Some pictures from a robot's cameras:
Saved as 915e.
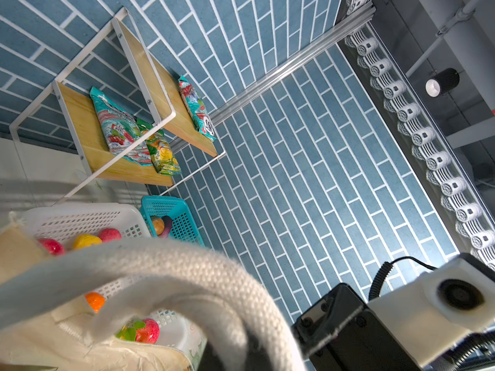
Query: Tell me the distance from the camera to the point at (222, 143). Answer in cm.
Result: 80.8
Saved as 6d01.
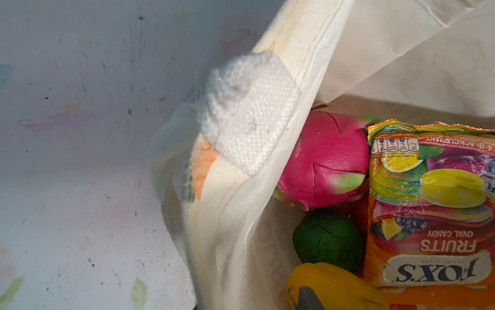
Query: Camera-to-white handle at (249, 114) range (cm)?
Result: 7.4
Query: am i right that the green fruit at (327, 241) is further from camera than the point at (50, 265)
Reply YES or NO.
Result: NO.
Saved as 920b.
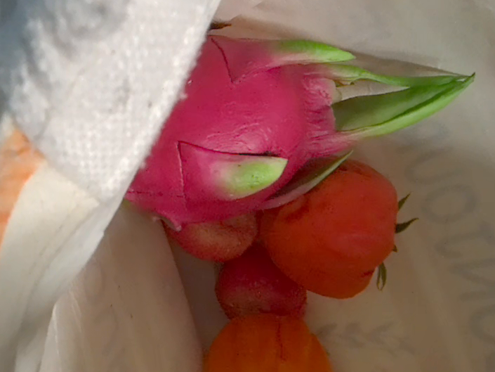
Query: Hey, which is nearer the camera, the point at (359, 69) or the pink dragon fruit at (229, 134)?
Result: pink dragon fruit at (229, 134)
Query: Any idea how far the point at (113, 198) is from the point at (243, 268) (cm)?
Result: 21.3
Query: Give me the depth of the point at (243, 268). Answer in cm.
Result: 28.0
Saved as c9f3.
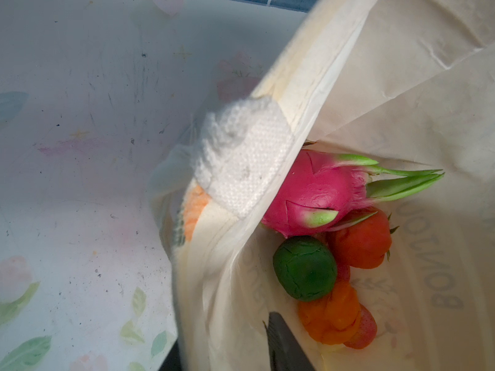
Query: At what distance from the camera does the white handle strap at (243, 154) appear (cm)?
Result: 6.9
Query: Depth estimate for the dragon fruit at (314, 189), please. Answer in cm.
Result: 18.6
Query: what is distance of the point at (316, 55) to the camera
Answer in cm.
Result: 7.9
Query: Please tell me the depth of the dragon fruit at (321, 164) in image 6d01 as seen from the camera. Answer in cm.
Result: 18.9
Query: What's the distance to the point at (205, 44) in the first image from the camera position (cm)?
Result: 53.3
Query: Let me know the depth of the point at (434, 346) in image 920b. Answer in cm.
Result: 29.5
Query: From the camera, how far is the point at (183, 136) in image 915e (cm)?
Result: 43.1
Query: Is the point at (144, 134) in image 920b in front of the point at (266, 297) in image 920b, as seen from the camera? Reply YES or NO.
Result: YES.
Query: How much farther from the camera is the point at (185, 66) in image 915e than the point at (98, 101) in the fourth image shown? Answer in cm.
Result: 26.3
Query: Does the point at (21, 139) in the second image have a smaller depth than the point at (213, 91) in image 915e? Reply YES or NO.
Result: YES.
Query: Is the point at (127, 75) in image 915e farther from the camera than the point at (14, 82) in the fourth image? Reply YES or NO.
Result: YES.
